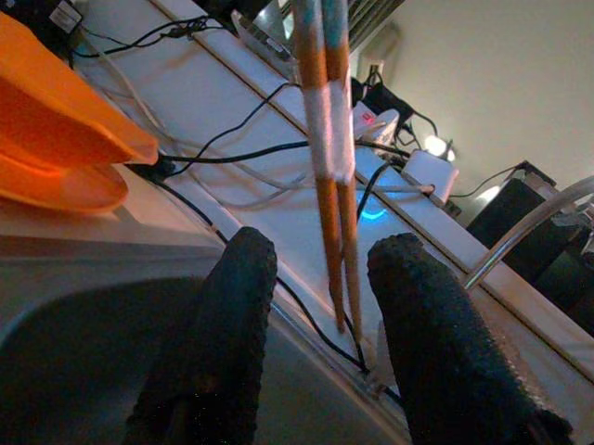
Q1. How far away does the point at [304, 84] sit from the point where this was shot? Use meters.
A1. I'd estimate 0.093 meters.

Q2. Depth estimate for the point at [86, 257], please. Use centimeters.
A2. About 23.2 centimeters.

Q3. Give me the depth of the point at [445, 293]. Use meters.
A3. 0.073 meters or so.

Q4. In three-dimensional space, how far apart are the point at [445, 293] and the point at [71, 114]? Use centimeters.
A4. I'd say 22.0 centimeters.

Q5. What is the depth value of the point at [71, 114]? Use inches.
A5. Roughly 8.2 inches.

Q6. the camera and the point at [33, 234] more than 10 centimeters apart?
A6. Yes.

